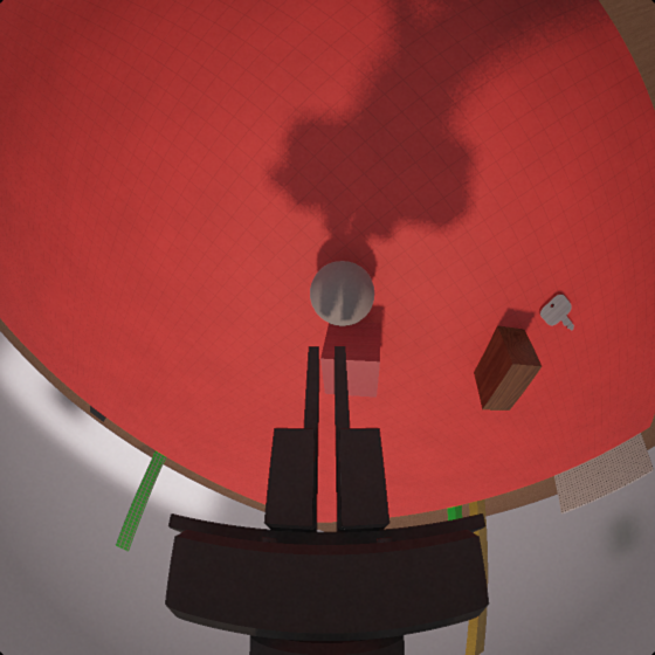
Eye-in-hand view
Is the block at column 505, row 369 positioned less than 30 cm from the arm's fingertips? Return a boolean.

True

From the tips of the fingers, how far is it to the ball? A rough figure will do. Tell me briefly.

4 cm away.

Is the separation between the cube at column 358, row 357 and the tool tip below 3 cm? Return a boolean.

False

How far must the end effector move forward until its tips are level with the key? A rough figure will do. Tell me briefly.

The key: 4 cm.

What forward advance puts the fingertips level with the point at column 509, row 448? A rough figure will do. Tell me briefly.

Approx. 3 cm.

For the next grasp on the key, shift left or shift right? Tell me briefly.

Right, that's it.

